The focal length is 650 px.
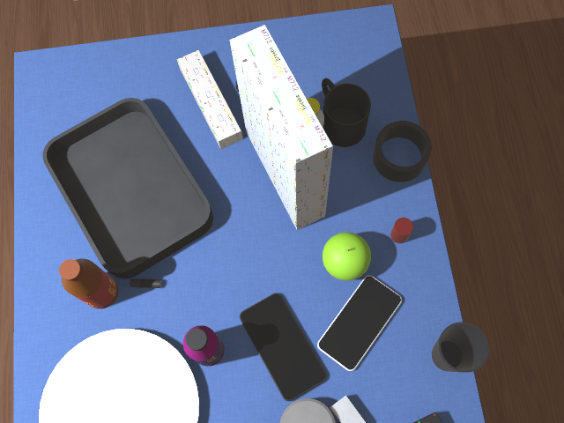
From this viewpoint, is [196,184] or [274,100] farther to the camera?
[196,184]

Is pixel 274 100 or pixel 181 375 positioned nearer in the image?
pixel 274 100

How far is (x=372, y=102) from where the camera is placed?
1.184m

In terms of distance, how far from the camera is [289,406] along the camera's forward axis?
0.988 metres

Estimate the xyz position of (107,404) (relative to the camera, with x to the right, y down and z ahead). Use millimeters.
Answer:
(-273, 303, 1023)

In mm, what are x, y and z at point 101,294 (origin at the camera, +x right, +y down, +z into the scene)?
(-280, 129, 1014)

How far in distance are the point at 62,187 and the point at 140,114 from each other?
19.6 cm

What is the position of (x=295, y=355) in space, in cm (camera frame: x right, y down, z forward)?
(2.2, 22.9, 103.6)

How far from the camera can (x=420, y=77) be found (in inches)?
78.65

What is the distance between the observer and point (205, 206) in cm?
108.4

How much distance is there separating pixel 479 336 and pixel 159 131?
2.031 ft

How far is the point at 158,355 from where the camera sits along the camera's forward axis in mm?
1037

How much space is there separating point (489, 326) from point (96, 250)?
1127 mm

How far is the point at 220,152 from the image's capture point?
1.161m

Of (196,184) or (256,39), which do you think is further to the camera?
(196,184)

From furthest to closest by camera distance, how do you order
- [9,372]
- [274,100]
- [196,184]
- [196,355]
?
[9,372] > [196,184] > [196,355] > [274,100]

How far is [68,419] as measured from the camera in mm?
1015

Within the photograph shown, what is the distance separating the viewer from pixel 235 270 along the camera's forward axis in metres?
1.091

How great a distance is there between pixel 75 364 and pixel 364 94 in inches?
25.34

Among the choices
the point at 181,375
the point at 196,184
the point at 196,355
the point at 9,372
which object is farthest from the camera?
the point at 9,372

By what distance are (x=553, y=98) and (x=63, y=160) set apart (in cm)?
146.9

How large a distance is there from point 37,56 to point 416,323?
0.847 meters

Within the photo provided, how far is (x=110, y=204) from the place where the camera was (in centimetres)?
113.2
